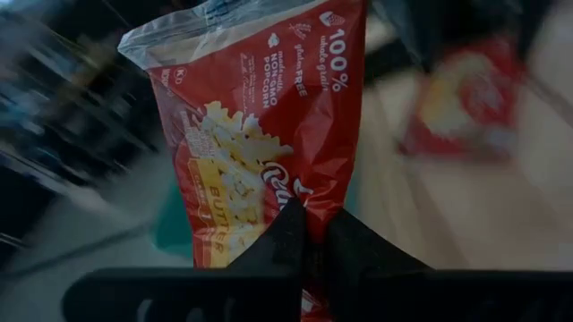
Q: Guess how far point (x=126, y=126) is from the lens. (Unit: feet)
A: 10.4
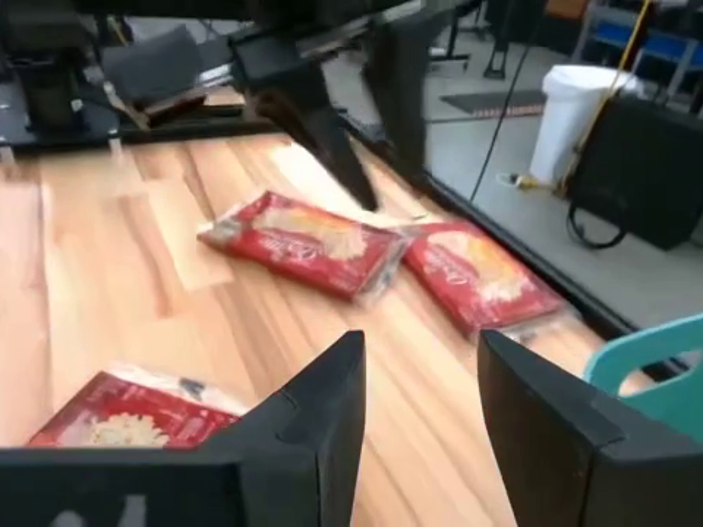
Q: Guess how far point (x=646, y=142) is from the lens. (Unit: feet)
A: 6.5
